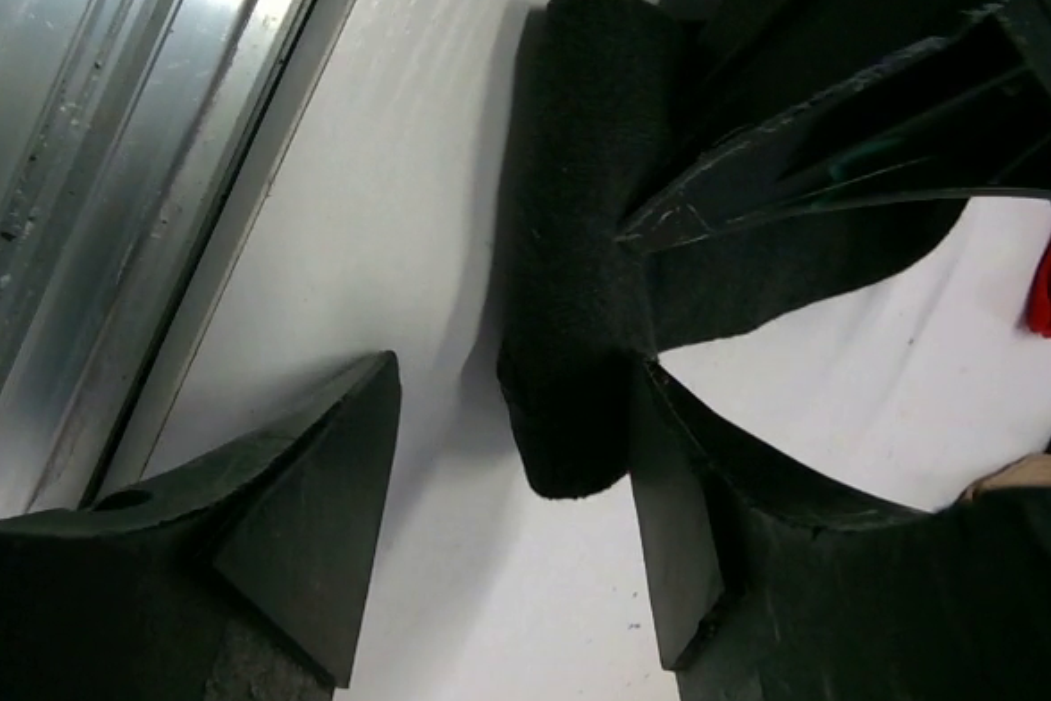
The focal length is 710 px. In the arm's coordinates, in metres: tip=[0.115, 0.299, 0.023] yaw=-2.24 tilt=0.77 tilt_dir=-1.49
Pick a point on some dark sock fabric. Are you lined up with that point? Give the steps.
Dark sock fabric: at (592, 306)
Going straight down, the gripper lands at: (486, 352)
Offset right in the picture: about 0.017 m
Offset up in the picture: about 0.012 m
Picture right, in the arm's axes = (cos(yaw), sin(yaw)) = (cos(-2.24), sin(-2.24)) = (-0.620, -0.784)
Picture up, in the arm's axes = (-sin(yaw), cos(yaw)) = (0.784, -0.620)
Move = offset right * picture right + offset up * picture up = 0.017 * (-0.620, -0.784) + 0.012 * (0.784, -0.620) = (-0.001, -0.021) m
Goal = tip + move = (0.115, 0.299) + (-0.001, -0.021) = (0.114, 0.278) m
Distance to move = sqrt((-0.001)^2 + (-0.021)^2) = 0.021 m
Lined up (within 0.02 m)? 0.021 >= 0.02, so no
